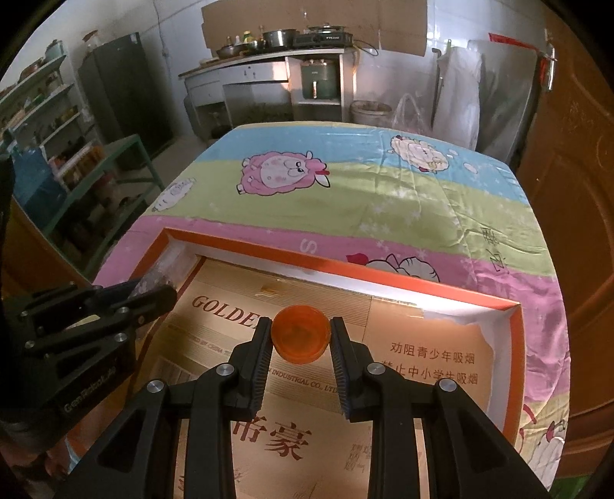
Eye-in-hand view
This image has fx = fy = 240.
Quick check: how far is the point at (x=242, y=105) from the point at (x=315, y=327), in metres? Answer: Around 1.876 m, point to point.
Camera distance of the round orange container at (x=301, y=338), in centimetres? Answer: The depth is 10.5 cm.
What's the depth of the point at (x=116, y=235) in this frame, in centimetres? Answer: It's roughly 109.8 cm from the lens.
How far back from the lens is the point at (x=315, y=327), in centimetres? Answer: Roughly 10.7 cm.
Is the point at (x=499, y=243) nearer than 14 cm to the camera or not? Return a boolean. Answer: false
